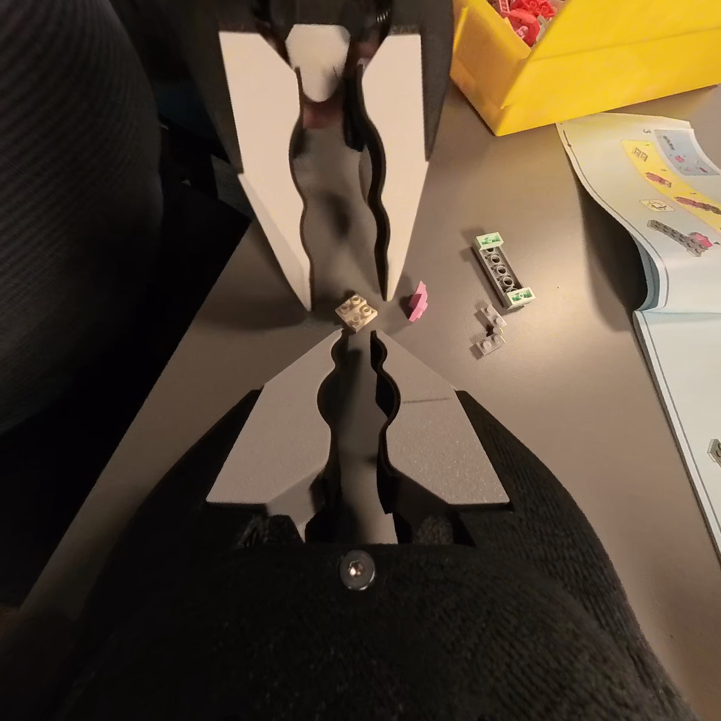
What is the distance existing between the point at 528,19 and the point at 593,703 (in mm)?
409

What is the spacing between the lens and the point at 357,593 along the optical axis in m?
0.048

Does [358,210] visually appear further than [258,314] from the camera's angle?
Yes

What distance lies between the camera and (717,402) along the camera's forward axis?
17.2 cm

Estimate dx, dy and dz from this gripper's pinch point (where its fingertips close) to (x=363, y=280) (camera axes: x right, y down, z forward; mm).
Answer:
(2, -33, 21)

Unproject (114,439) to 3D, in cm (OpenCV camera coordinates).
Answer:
(-18.9, 6.1, 23.2)

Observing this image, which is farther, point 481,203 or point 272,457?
point 481,203

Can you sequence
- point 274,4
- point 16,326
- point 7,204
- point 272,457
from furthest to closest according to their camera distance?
point 16,326, point 7,204, point 274,4, point 272,457

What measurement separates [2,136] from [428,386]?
0.211 meters

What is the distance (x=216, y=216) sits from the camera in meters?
0.315

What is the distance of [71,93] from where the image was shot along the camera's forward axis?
0.515 feet

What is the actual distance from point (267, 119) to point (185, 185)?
28.4 cm

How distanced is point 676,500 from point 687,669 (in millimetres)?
68

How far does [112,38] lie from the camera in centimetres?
18.6

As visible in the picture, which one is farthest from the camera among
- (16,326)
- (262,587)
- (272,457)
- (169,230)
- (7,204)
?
(169,230)

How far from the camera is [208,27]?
0.099m

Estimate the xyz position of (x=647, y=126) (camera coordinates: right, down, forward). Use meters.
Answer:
(0.238, -0.193, 0.250)

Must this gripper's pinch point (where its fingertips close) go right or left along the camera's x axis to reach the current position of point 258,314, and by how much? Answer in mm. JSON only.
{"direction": "left", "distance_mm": 54}

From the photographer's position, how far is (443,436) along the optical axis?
0.261ft

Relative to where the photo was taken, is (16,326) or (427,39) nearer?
(427,39)

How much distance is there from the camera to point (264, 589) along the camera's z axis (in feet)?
0.157

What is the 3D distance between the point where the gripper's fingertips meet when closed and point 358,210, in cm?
8.9

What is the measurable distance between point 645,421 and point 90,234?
1.103 ft

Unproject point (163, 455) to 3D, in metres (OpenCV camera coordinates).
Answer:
(-0.087, 0.042, 0.133)

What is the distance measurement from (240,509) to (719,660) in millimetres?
216

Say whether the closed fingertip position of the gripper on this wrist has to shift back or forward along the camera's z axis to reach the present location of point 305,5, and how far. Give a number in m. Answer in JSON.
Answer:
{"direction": "back", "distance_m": 0.047}

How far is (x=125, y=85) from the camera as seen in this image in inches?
7.72
